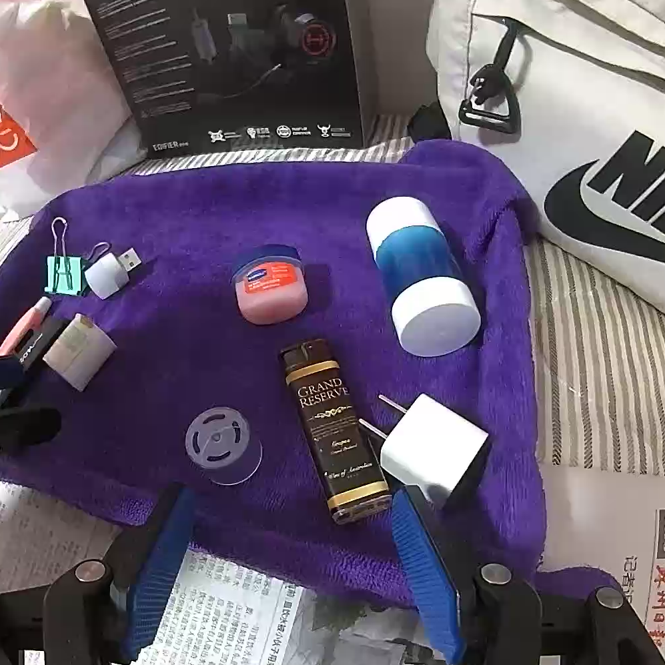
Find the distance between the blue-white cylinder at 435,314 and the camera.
5.9 in
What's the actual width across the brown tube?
0.8 in
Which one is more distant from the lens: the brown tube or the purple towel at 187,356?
the purple towel
